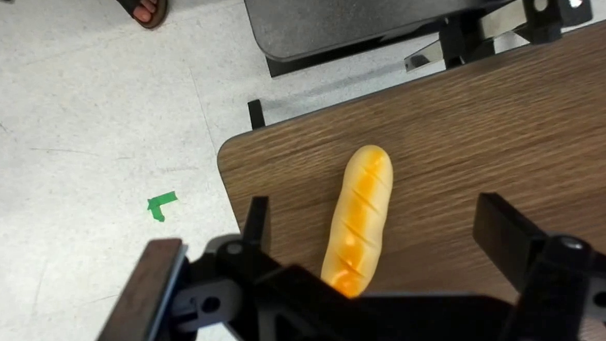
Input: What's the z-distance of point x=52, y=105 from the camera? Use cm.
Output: 91.2
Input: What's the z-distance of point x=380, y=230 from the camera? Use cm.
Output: 22.8
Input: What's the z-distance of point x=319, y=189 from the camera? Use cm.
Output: 25.3
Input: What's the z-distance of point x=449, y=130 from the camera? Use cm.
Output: 24.9
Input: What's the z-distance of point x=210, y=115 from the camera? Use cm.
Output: 91.7
